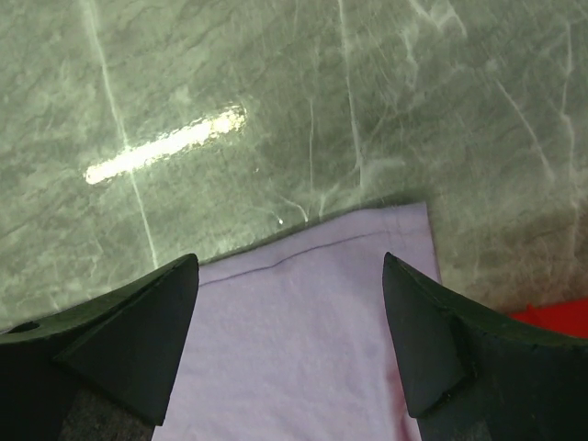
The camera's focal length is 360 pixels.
Input: Determine how far the end effector tips are from the purple cloth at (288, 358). Use a full sentence.
Output: Measured from the fingertips, the purple cloth is 104 mm away.
